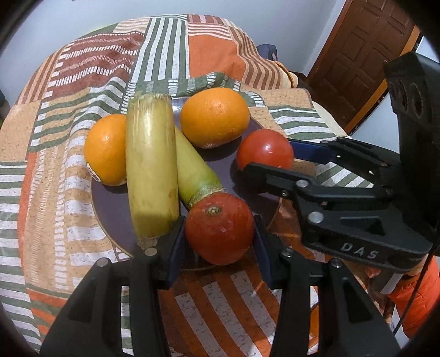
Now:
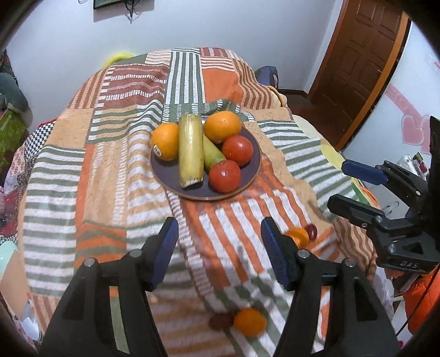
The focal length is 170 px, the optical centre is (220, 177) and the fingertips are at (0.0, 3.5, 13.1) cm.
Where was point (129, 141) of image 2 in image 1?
[68, 149]
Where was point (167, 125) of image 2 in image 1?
[108, 121]
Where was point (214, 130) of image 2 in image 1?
[198, 125]
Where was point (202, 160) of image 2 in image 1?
[175, 193]
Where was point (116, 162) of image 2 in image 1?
[55, 182]
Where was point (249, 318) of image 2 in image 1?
out of view
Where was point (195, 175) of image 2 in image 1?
[159, 230]
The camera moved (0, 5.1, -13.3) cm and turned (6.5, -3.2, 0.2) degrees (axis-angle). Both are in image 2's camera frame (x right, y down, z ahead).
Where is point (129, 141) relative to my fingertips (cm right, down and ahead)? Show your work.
In image 1: (68, 149)
Lens distortion: too large to triangulate
Depth ≈ 28.0 cm
Right of the camera ≈ -17.0 cm
Down from the camera ≈ -6.6 cm
Offset = (right, down, depth) - fingertips = (-17.0, -6.6, 28.0) - (0.0, 3.5, 13.1) = (-17.0, -10.1, 14.9) cm
Between the fingers? no
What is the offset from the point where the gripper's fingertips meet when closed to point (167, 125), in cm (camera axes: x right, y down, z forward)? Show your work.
In image 1: (108, 121)
Lens distortion: too large to triangulate
Depth ≈ 25.0 cm
Right of the camera ≈ -8.5 cm
Down from the camera ≈ -8.1 cm
Offset = (right, down, depth) - fingertips = (-8.5, -8.1, 25.0) - (0.0, 3.5, 13.1) = (-8.5, -11.6, 11.9) cm
Between the fingers? no
